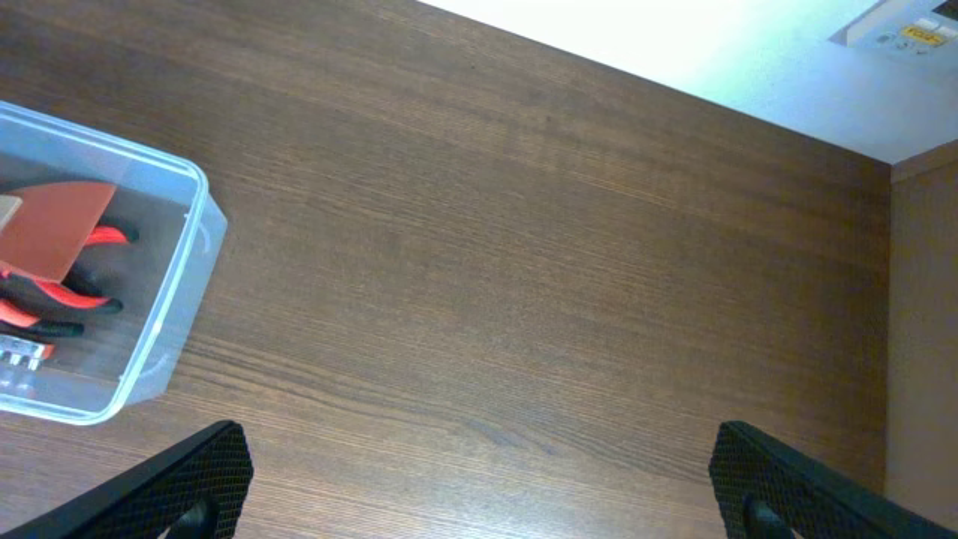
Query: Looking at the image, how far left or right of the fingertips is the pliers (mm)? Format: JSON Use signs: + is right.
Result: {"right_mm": -311}
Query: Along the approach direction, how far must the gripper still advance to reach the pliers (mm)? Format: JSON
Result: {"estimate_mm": 256}
